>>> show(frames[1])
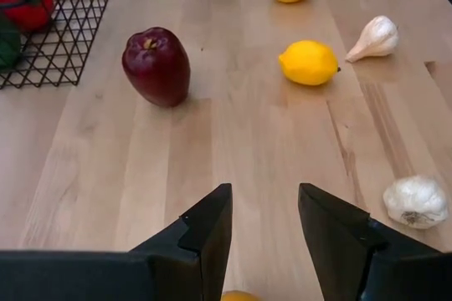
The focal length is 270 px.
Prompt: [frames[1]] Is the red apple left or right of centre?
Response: left

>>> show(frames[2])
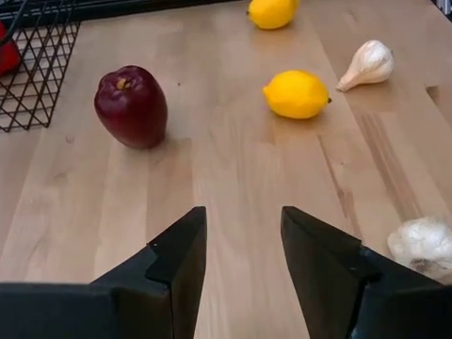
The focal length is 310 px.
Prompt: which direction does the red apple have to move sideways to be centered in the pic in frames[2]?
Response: right

